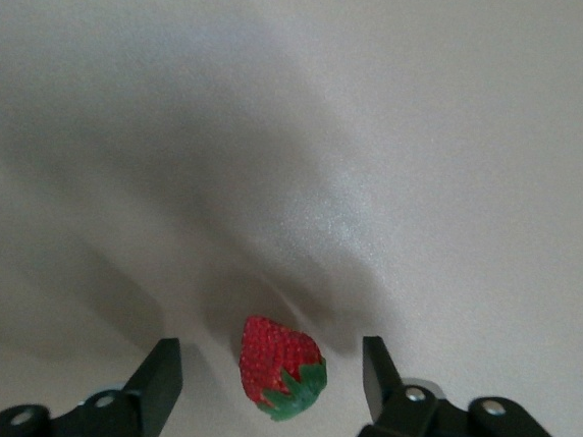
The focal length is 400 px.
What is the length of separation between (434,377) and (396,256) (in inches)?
2.29

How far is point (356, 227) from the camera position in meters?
0.159

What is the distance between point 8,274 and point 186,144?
3.23 inches

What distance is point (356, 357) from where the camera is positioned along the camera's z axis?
0.166 meters

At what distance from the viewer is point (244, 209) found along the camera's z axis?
15.3 cm

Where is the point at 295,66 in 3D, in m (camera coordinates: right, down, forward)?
(0.001, -0.057, 0.148)

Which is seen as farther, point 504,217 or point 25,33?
point 504,217

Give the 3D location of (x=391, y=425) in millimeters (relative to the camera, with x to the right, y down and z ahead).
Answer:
(25, 52, 99)

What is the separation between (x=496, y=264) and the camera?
0.167 meters

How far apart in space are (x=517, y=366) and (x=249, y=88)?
0.167 metres

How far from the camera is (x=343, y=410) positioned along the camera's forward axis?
169 millimetres

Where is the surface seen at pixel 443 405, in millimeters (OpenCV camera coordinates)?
(43, 53, 110)

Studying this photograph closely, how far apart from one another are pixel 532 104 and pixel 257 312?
0.466 feet

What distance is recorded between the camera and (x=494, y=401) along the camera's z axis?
106 millimetres

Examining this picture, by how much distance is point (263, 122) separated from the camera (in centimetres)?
15.0

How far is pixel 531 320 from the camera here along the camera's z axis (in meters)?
0.173

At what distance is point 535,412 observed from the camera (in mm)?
180

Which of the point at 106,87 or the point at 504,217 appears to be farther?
the point at 504,217

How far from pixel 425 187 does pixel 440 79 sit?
0.142ft

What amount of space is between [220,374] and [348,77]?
0.129m

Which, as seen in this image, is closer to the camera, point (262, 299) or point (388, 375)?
point (388, 375)
